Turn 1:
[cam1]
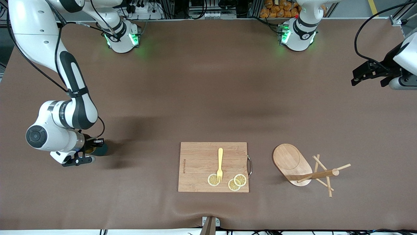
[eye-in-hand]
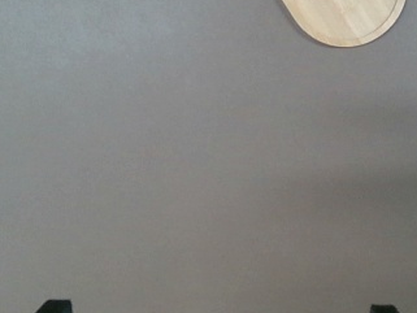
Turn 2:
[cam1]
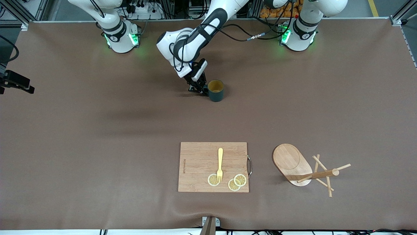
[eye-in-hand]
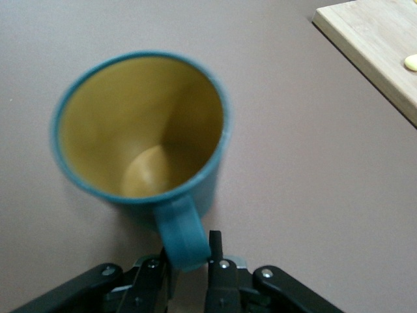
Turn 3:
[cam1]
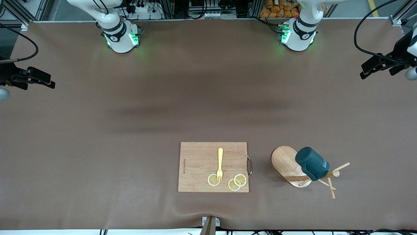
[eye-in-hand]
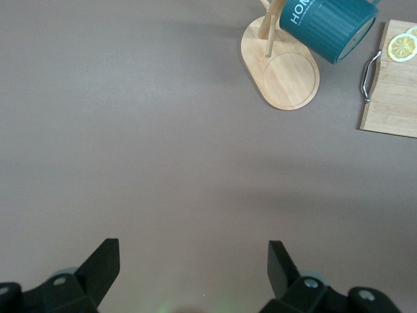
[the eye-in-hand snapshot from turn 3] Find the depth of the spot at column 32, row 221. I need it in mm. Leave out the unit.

657

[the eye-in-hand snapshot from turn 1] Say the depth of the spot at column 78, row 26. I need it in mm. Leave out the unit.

589

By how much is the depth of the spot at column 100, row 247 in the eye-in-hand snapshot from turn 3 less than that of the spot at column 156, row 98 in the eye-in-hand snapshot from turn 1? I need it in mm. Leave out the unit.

461

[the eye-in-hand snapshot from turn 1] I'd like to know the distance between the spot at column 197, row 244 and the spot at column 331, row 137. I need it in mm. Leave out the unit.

210

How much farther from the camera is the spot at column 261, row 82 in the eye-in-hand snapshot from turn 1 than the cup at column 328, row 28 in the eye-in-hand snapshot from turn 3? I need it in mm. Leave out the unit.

268

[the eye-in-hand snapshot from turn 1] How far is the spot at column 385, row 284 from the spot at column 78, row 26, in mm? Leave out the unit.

485

